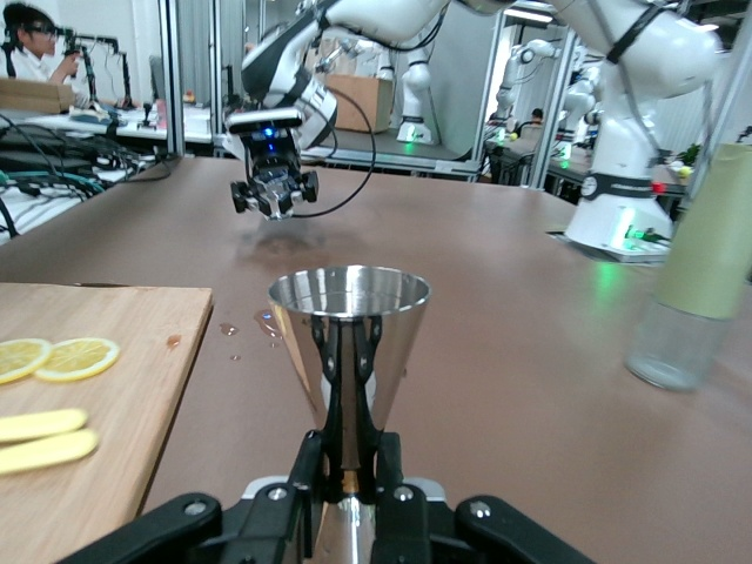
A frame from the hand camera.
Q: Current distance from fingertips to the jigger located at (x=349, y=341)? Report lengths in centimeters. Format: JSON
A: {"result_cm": 6.4}
